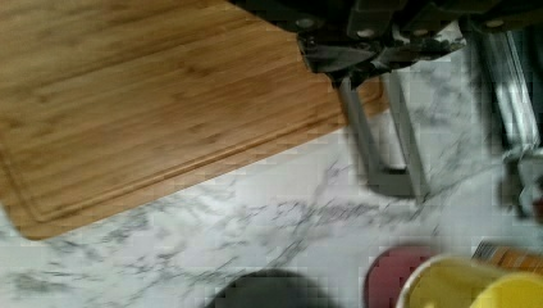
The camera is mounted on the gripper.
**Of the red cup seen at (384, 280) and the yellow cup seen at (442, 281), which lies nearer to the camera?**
yellow cup

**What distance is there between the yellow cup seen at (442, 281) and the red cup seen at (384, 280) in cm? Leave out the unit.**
7.7

